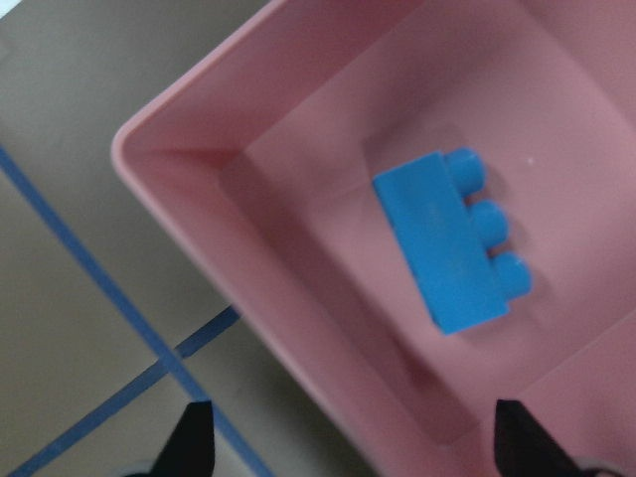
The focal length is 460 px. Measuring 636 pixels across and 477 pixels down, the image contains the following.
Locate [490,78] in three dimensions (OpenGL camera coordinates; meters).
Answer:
(0.101, 0.097, -0.275)

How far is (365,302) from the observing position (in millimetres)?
292

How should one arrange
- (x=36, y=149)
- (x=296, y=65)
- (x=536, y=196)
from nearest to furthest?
(x=296, y=65) → (x=536, y=196) → (x=36, y=149)

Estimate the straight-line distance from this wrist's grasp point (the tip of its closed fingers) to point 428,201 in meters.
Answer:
0.143

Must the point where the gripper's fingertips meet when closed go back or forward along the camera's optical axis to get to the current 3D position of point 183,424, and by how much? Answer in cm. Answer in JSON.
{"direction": "back", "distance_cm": 3.3}

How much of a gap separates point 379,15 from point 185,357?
23.9cm

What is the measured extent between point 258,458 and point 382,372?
100mm

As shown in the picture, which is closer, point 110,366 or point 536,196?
point 536,196

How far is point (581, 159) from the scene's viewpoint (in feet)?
0.902

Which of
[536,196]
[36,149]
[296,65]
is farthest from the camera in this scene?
[36,149]

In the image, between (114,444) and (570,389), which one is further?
(114,444)

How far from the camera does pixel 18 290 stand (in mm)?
304

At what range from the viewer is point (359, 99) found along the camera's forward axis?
28.1cm

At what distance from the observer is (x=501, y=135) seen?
0.276m

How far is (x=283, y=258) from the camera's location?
0.292 m

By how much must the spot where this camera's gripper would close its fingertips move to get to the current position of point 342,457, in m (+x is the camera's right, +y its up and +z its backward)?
(0.002, -0.085, -0.141)

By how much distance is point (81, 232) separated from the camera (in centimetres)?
29.9

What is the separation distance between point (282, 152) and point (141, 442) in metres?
0.214

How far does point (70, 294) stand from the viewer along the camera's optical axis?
30.2cm

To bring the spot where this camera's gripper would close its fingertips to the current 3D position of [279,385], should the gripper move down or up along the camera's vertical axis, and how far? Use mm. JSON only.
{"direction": "down", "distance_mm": 37}

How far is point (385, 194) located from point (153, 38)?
0.577ft

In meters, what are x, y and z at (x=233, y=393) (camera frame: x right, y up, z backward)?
(-0.057, -0.100, -0.302)

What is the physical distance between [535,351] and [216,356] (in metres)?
0.202

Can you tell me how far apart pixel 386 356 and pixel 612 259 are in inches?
5.87

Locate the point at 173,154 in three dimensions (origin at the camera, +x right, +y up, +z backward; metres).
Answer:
(-0.074, 0.043, -0.231)

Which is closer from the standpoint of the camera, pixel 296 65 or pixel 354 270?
pixel 296 65

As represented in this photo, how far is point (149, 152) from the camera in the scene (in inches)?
8.23
